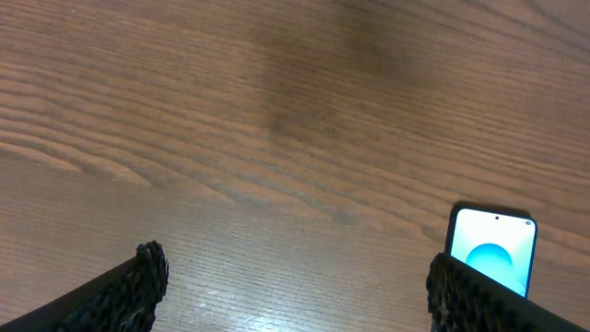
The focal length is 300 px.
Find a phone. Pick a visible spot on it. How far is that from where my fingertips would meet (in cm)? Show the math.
Where the fingertips would meet: at (294, 272), depth ≈ 9.5 cm
Phone: at (492, 231), depth ≈ 26.3 cm
Ahead = object depth - fingertip depth = 26.3 - 9.5 = 16.8 cm
Right of the fingertips ≈ 17.4 cm
Down from the fingertips ≈ 2.3 cm
Total distance = √(ahead² + right² + down²) = √(16.8² + 17.4² + 2.3²) = 24.3 cm
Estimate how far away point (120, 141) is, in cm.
26.1
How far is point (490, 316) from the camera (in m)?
0.071
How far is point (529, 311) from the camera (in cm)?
6.3
